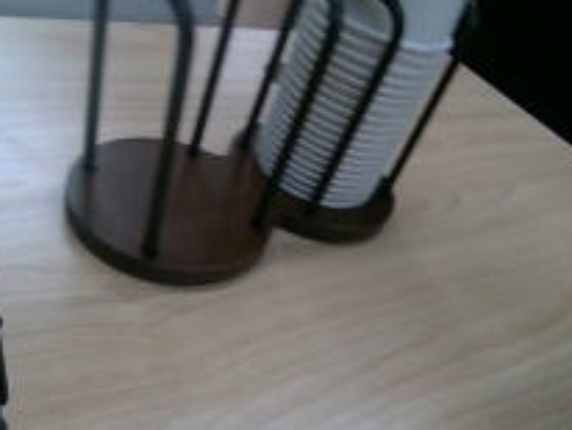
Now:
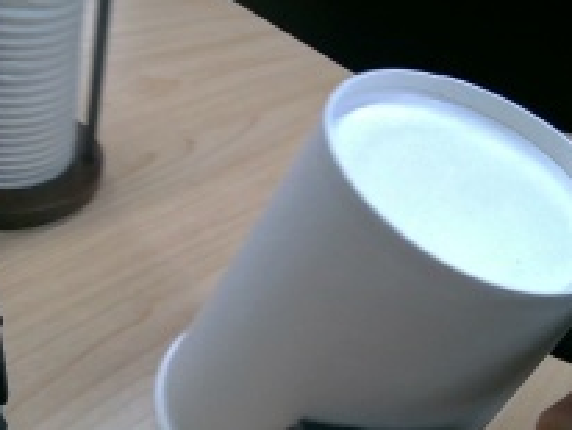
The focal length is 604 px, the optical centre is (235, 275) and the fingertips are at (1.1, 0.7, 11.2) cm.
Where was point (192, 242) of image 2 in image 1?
[466, 286]
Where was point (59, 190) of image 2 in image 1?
[360, 216]
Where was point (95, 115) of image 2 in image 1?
[404, 159]
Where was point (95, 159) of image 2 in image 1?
[389, 197]
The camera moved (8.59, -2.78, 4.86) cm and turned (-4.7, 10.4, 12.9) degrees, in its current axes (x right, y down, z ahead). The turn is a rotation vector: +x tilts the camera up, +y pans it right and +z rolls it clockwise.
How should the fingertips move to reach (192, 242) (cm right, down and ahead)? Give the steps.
Same point in image 1: (466, 286)
Lens distortion: small
Without the rotation = (466, 286) rotated by (4.7, -10.4, -12.9) degrees = (340, 200)
Disparity in x = 340 - 192 = 148 px
Pixels from centre = 340 - 235 = 105 px
Depth = (focal length * move right - pixels from centre * move ahead) / disparity = (604 * 8.59 - 105 * 4.86) / 148 = (5188.36 - 510.3) / 148 = 4678.06 / 148 = 31.6 cm
Right of the camera = (x - centre x) * depth / focal length = (192 - 235) * 31.6 / 604 = -2.2 cm
Down from the camera = (y - centre y) * depth / focal length = (242 - 275) * 31.6 / 604 = -1.7 cm
Offset = (right, down, depth) - fingertips = (-2.2, -1.7, 31.6) - (1.1, 0.7, 11.2) = (-3.3, -2.4, 20.4) cm
Is that point where the fingertips would close? no
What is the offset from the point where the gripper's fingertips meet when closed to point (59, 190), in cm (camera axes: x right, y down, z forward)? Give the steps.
Same point in image 1: (360, 216)
Lens distortion: small
Without the rotation = (360, 216) rotated by (4.7, -10.4, -12.9) degrees = (229, 153)
Disparity in x = 229 - 59 = 170 px
Pixels from centre = 229 - 235 = -6 px
Depth = (focal length * move right - pixels from centre * move ahead) / disparity = (604 * 8.59 - (-6) * 4.86) / 170 = (5188.36 - (-29.16)) / 170 = 5217.52 / 170 = 30.7 cm
Right of the camera = (x - centre x) * depth / focal length = (59 - 235) * 30.7 / 604 = -8.9 cm
Down from the camera = (y - centre y) * depth / focal length = (190 - 275) * 30.7 / 604 = -4.3 cm
Offset = (right, down, depth) - fingertips = (-8.9, -4.3, 30.7) - (1.1, 0.7, 11.2) = (-10.0, -5.0, 19.5) cm
Is that point where the fingertips would close? no
